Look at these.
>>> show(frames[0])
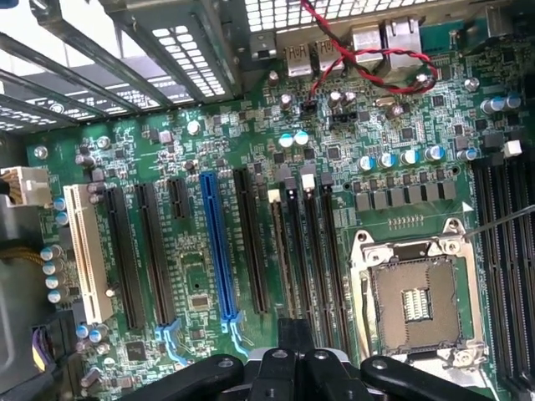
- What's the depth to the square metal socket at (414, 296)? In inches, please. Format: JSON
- {"estimate_in": 8.1}
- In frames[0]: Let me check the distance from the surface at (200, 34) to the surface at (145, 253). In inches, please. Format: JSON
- {"estimate_in": 5.5}
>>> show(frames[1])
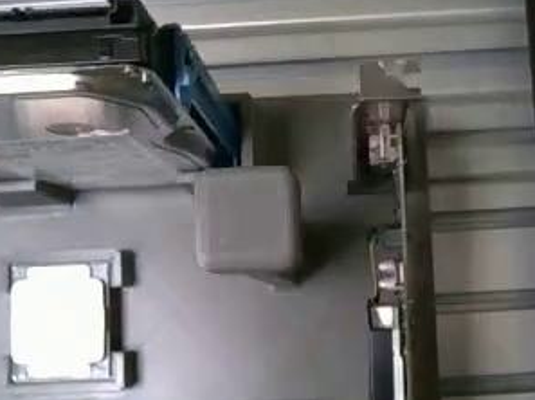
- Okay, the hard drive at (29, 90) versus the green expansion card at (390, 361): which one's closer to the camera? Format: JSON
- {"estimate": "hard drive"}
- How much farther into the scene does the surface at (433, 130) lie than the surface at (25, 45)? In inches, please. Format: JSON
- {"estimate_in": 5.6}
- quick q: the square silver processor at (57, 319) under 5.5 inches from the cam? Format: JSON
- {"estimate": false}
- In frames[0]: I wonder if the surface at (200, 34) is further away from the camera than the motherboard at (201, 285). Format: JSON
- {"estimate": false}
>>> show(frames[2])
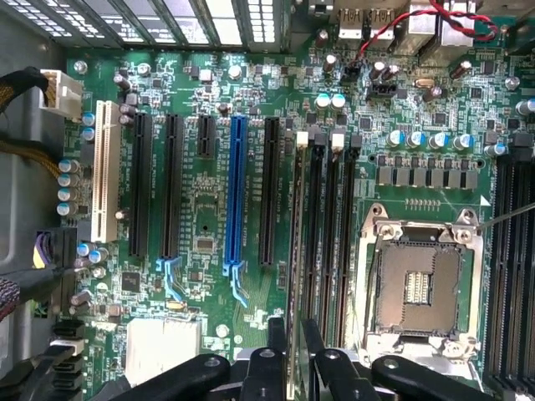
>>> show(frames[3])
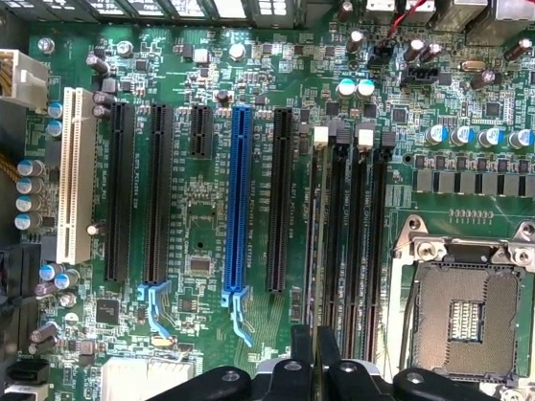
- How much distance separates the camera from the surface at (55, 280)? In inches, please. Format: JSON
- {"estimate_in": 7.6}
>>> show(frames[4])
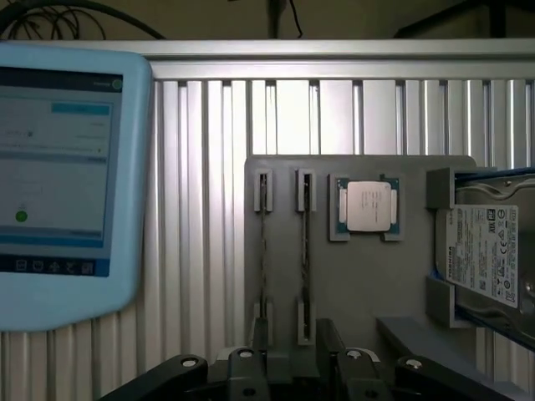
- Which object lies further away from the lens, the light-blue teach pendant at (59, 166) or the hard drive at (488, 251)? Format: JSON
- {"estimate": "light-blue teach pendant"}
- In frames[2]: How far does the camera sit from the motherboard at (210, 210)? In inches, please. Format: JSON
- {"estimate_in": 8.3}
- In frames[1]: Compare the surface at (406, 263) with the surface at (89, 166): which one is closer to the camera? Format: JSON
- {"estimate": "surface at (406, 263)"}
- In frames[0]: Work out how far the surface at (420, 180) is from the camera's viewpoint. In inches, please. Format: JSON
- {"estimate_in": 7.9}
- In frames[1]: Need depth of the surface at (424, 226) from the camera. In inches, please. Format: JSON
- {"estimate_in": 13.3}
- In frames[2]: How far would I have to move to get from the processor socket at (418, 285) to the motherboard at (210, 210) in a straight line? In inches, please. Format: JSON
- {"estimate_in": 5.5}
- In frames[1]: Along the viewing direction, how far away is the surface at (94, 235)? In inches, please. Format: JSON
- {"estimate_in": 13.6}
